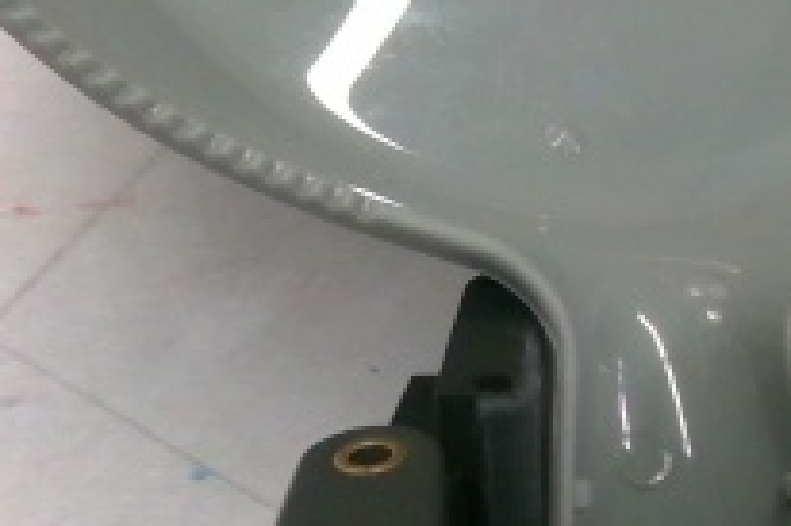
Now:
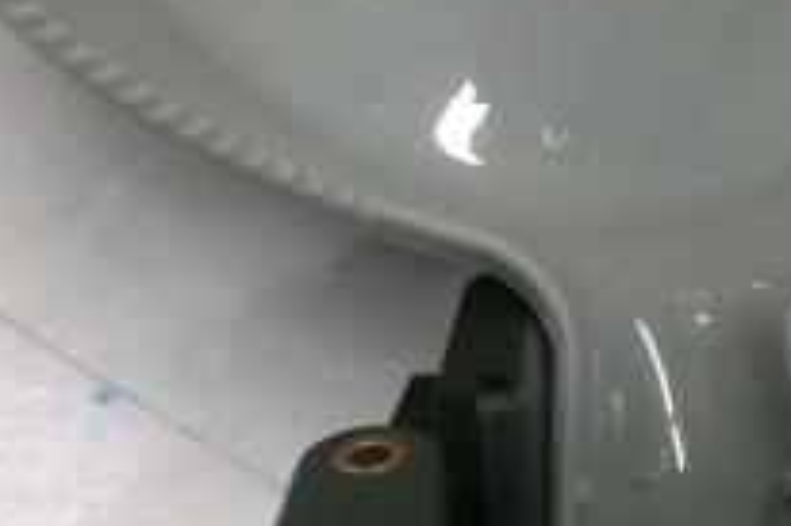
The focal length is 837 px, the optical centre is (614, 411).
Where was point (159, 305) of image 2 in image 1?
[239, 406]
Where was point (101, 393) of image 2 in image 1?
[197, 473]
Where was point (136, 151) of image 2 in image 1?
[222, 294]
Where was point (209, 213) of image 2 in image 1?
[275, 335]
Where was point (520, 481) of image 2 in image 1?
on the gripper
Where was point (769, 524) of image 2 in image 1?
moved
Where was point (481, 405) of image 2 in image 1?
on the gripper
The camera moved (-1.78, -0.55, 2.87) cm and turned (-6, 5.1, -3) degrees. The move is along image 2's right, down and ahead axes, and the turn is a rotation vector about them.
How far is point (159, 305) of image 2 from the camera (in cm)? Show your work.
Same point in image 1: (239, 406)
Lens distortion: small
Without the rotation = (239, 406) rotated by (6, -5.1, 3) degrees = (145, 293)
Disparity in x = 145 - 159 = -14 px
Pixels from centre = 145 - 614 = -469 px
Depth = (focal length · move right - pixels from centre · move ahead) / disparity = (837 · (-1.78) - (-469) · 2.87) / (-14) = (-1489.86 - (-1346.03)) / (-14) = -143.83 / (-14) = 10.3 cm
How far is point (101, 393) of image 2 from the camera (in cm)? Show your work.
Same point in image 1: (197, 473)
Lens distortion: small
Without the rotation = (197, 473) rotated by (6, -5.1, 3) degrees = (99, 361)
Disparity in y = 361 - 393 = -32 px
Pixels from centre = 361 - 411 = -50 px
Depth = (focal length · move down - pixels from centre · move ahead) / disparity = (837 · (-0.55) - (-50) · 2.87) / (-32) = (-460.35 - (-143.5)) / (-32) = -316.85 / (-32) = 9.9 cm
